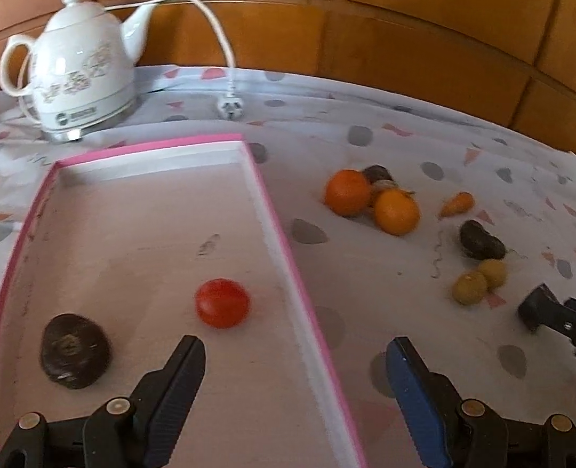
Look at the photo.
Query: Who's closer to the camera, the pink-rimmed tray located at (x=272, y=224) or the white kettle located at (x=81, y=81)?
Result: the pink-rimmed tray
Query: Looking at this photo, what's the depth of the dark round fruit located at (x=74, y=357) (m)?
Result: 0.132 m
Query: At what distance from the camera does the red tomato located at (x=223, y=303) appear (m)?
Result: 0.171 m
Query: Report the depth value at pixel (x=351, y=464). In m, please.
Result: 0.118 m
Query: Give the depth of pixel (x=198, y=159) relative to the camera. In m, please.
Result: 0.293 m
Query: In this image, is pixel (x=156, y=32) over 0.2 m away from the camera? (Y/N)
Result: Y
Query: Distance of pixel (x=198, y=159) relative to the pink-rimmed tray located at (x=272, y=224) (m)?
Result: 0.126 m
